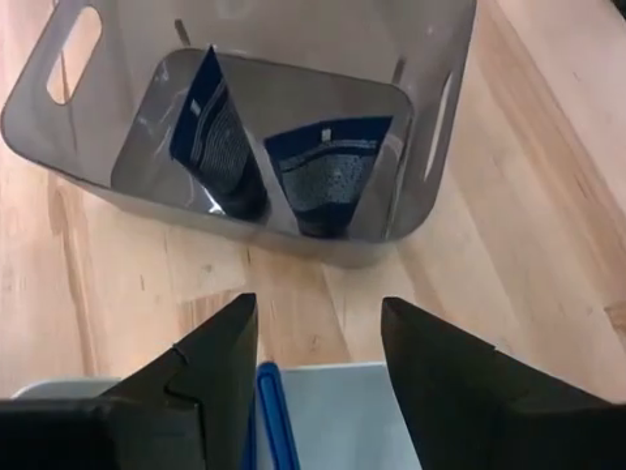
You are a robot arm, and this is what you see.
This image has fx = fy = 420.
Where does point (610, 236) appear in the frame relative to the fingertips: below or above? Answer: Above.
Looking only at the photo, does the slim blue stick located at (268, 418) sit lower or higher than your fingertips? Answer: Lower.
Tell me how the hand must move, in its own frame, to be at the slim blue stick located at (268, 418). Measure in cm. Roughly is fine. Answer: Left 2 cm / down 7 cm / forward 4 cm.
